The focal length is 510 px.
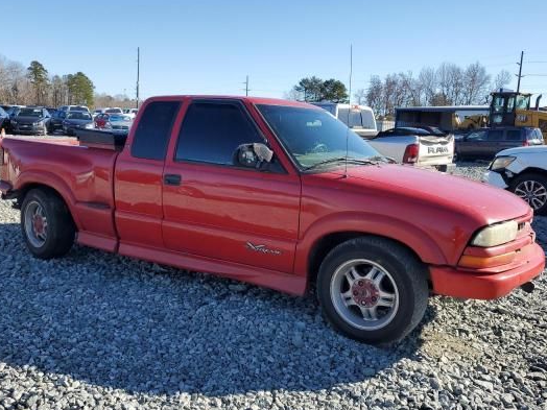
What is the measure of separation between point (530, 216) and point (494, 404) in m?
1.68

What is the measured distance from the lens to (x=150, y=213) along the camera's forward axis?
462cm

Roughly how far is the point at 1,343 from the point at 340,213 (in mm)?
2561

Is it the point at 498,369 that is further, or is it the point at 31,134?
the point at 31,134

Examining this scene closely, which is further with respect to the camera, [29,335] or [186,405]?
[29,335]

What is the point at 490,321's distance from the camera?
4.19 meters

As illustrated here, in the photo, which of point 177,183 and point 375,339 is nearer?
point 375,339

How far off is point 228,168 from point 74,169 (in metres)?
1.86

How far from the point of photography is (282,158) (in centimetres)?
400

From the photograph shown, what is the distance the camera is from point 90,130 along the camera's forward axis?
519 cm

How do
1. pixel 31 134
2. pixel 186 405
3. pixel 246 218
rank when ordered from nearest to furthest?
1. pixel 186 405
2. pixel 246 218
3. pixel 31 134

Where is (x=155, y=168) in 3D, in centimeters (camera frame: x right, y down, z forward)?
(-107, -33, 458)

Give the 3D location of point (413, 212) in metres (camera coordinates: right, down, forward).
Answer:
(0.96, 0.05, 3.46)

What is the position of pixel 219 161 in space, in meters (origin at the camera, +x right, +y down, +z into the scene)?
(-0.45, -0.37, 4.29)

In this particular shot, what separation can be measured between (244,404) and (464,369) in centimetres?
154

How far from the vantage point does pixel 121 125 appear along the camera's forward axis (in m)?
23.3

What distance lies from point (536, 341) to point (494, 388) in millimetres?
943

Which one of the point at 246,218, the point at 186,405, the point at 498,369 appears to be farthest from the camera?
the point at 246,218

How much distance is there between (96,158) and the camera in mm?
4996

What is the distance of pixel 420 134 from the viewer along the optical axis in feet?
51.8

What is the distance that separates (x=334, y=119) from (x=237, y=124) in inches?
43.7

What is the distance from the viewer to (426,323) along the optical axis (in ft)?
13.4

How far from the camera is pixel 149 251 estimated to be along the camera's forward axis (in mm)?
4702
